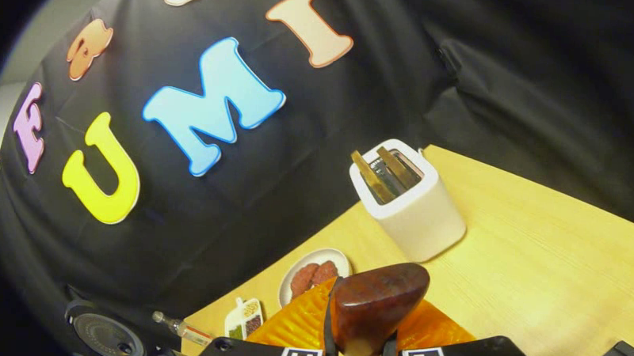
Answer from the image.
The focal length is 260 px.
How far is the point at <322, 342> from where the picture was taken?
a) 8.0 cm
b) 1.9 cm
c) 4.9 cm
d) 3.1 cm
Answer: a)
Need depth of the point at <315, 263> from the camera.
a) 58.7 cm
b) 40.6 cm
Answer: a)
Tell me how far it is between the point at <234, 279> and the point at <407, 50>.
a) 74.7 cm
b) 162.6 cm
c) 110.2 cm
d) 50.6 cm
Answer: c)
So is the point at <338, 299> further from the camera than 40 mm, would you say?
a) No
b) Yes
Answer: b)
